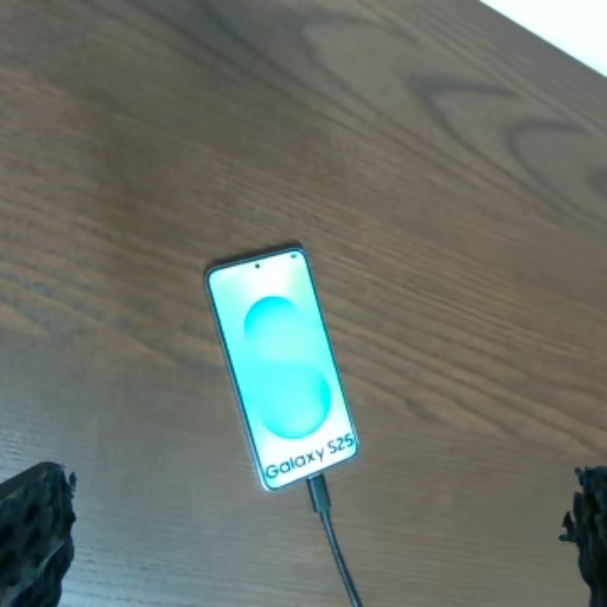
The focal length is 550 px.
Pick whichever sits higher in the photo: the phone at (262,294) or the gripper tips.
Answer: The phone at (262,294) is higher in the photo.
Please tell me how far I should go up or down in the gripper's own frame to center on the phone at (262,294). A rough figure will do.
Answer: The gripper's vertical error to the phone at (262,294), expressed in its own frame, is 8 centimeters down.
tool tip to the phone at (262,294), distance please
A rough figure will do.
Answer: The gap from the gripper tips to the phone at (262,294) is around 26 centimeters.
